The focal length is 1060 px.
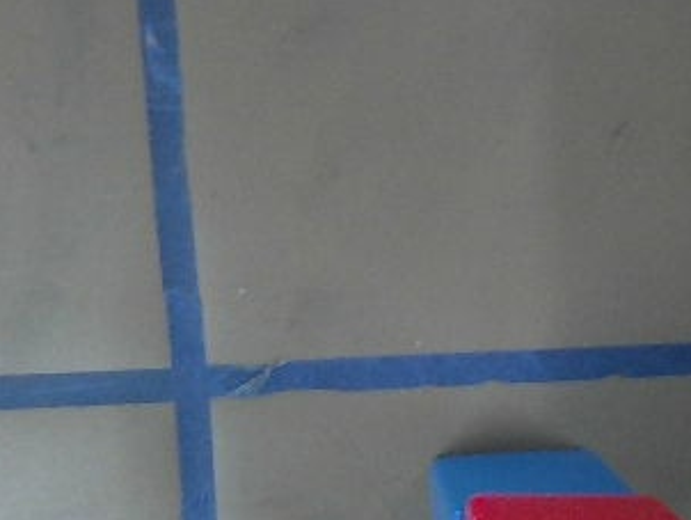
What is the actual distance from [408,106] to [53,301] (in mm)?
112

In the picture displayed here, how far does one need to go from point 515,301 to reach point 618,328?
0.103ft

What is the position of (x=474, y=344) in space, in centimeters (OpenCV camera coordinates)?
(3.7, 2.4, 30.3)

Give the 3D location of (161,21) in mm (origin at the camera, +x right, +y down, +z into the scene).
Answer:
(-49, -63, 292)

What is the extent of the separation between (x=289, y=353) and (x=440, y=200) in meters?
0.061

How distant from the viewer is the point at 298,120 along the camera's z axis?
0.296 m

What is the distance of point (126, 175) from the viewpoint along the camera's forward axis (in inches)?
11.65

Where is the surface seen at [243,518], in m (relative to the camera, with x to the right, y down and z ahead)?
(-0.030, 0.076, 0.306)

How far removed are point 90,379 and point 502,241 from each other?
4.84 inches

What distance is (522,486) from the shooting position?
10.81 inches

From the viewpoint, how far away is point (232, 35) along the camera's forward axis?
293 mm

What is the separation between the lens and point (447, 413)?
0.305 meters

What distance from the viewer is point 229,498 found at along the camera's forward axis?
1.002ft

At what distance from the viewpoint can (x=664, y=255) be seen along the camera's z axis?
302 millimetres

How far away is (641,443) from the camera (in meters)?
0.307

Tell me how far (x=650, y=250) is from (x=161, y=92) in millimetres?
144

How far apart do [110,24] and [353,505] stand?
0.491ft

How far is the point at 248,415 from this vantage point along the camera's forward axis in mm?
303
